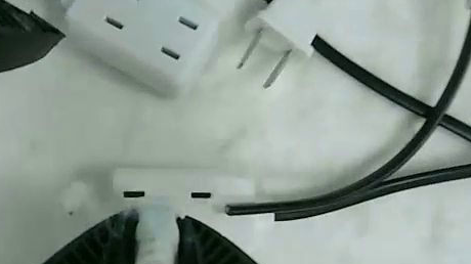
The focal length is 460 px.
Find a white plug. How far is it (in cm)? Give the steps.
Pixel: (156, 258)
Edge pixels: (136, 250), (177, 252)
Span in the image = √((177 - 136)² + (252 - 250)²) = 41 px
True span ≈ 1.1 cm
Depth = focal length · true span / span in the image = 460 · 1.1 / 41 = 12.3 cm
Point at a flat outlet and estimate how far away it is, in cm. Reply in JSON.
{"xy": [179, 179], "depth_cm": 16.6}
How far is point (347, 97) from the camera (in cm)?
16.8
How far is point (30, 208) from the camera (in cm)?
16.7
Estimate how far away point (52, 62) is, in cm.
17.1
